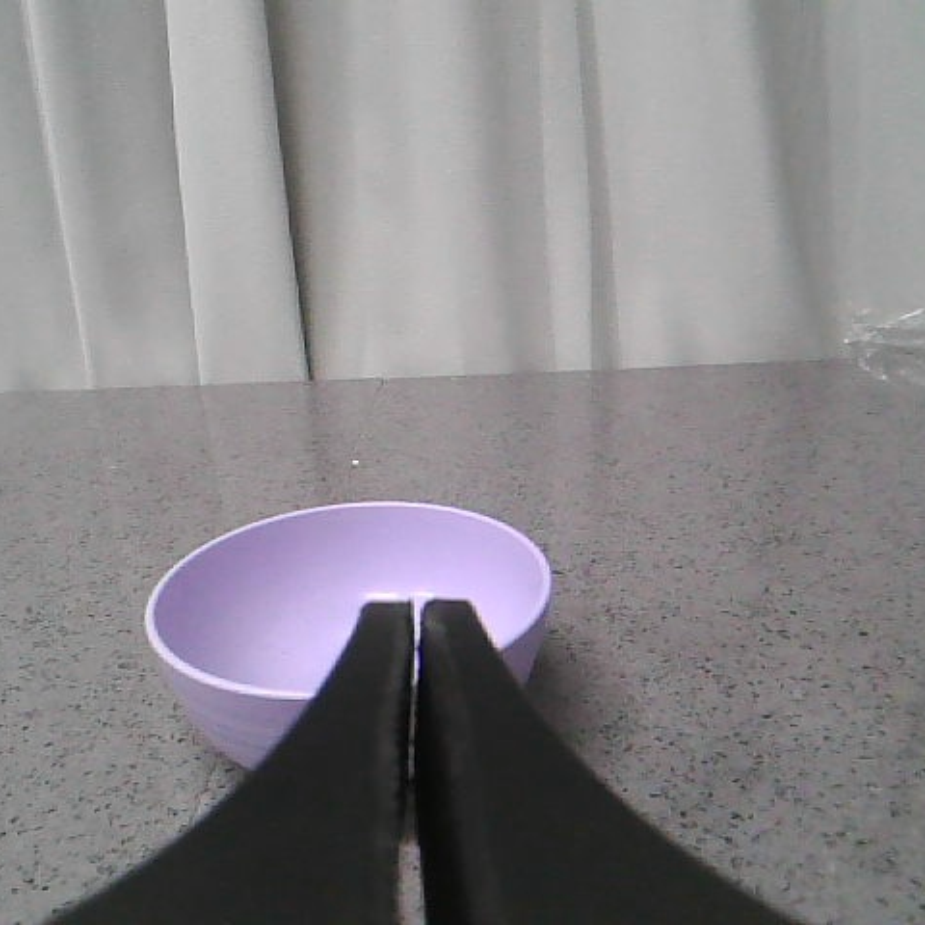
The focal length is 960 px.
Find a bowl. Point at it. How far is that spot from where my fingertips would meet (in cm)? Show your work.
Where the fingertips would meet: pixel (416, 671), depth ≈ 12.0 cm
Bowl: pixel (288, 596), depth ≈ 36.4 cm
Ahead = object depth - fingertip depth = 36.4 - 12.0 = 24.4 cm
Right of the fingertips ≈ -4.9 cm
Down from the fingertips ≈ 3.2 cm
Straight-line distance = sqrt(ahead^2 + right^2 + down^2) = sqrt(24.4^2 + (-4.9)^2 + 3.2^2) = 25.1 cm
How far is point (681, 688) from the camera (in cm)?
34.6
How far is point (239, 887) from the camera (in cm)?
6.1
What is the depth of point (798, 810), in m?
0.28
